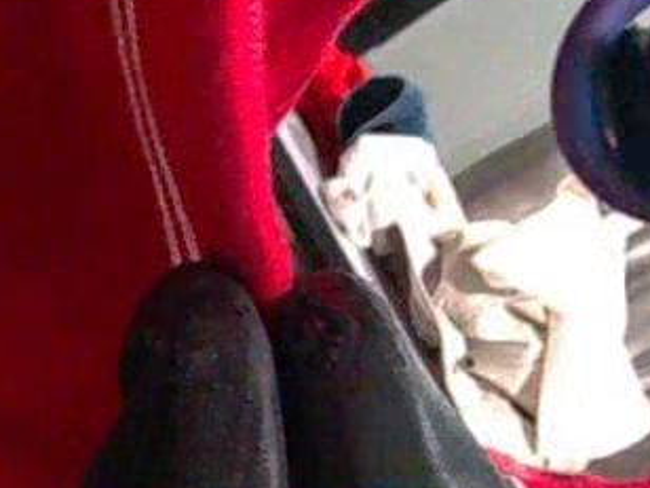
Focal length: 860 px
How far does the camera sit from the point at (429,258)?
72.9 centimeters
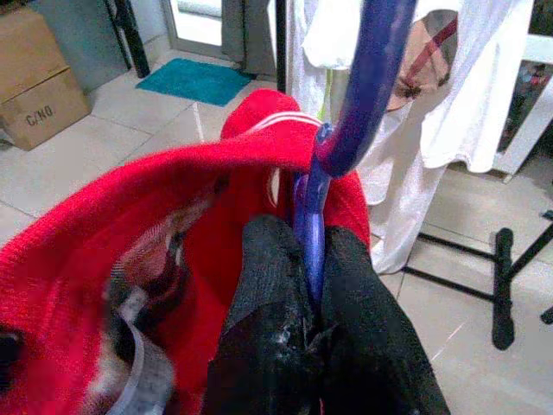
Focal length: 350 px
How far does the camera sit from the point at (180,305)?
12.8 centimeters
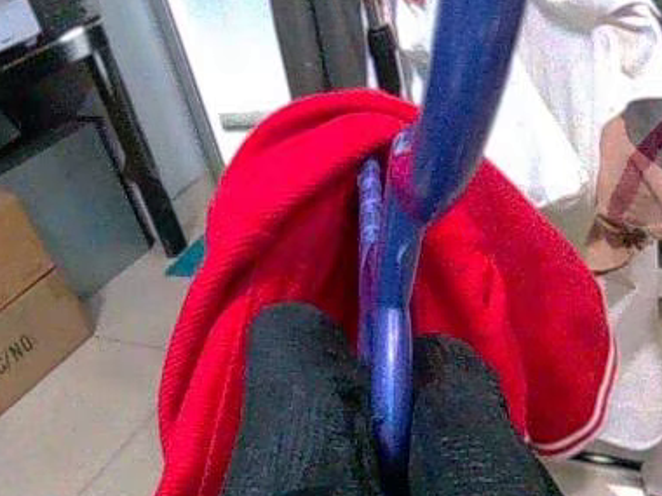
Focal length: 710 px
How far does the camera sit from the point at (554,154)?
62.0 centimeters
